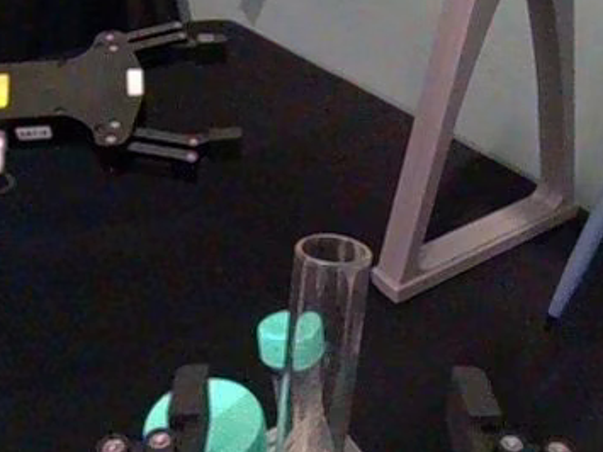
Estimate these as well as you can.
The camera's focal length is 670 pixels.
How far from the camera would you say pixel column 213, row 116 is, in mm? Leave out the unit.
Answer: 629
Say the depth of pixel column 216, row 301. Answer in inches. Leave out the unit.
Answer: 16.3
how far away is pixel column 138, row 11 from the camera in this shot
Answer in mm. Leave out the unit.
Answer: 928
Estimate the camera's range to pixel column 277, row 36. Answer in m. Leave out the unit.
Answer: 0.784
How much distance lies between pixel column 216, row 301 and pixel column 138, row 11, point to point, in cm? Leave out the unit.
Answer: 64.7
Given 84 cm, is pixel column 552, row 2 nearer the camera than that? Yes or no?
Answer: yes
